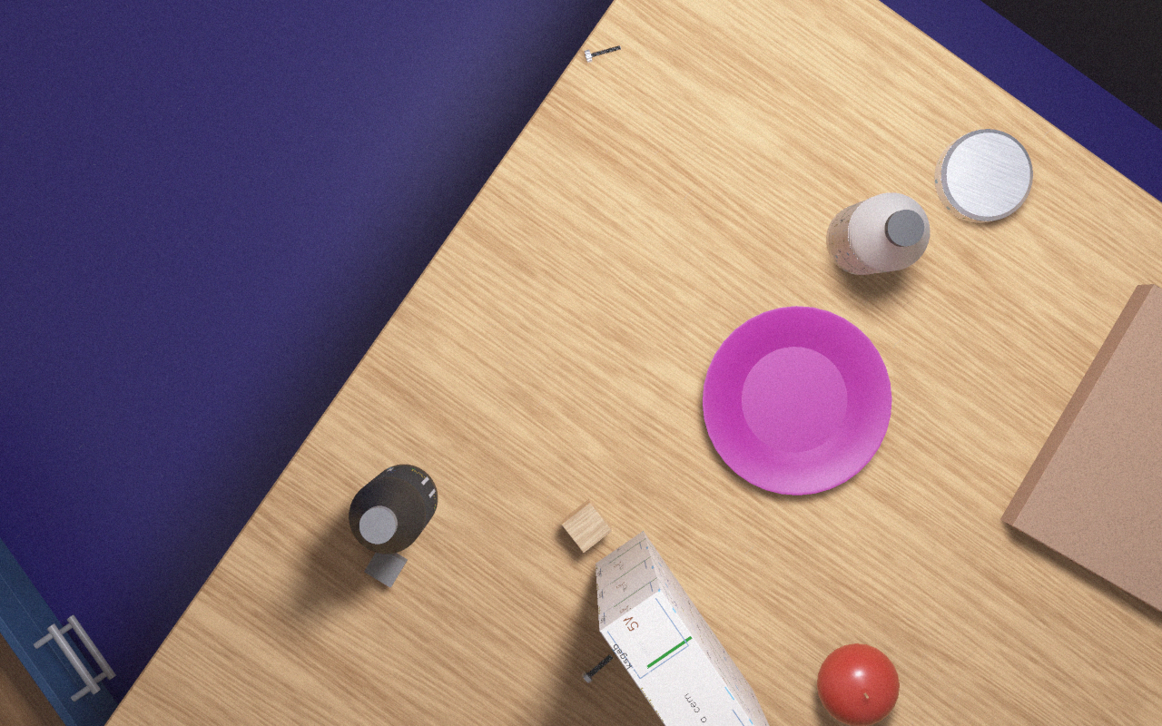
1. What's the depth of the plate at pixel (797, 400) in this frame? (Unit: metres) Just the number.
1.42
2. Of pixel (55, 378) and pixel (839, 213), which sits deeper in the scene?
pixel (55, 378)
3. I'd like the distance from the camera to the bolt at pixel (595, 669). (Unit: metres) Just the number.
1.42
4. Is the bottle at pixel (393, 508) more distant from the camera than 0.69 m? Answer yes or no.
yes
5. How far away from the viewer does pixel (640, 537) sit? (Unit: metres) Just the number.
1.40
6. Quick one: depth of pixel (803, 221)? (Unit: metres) Just the number.
1.42
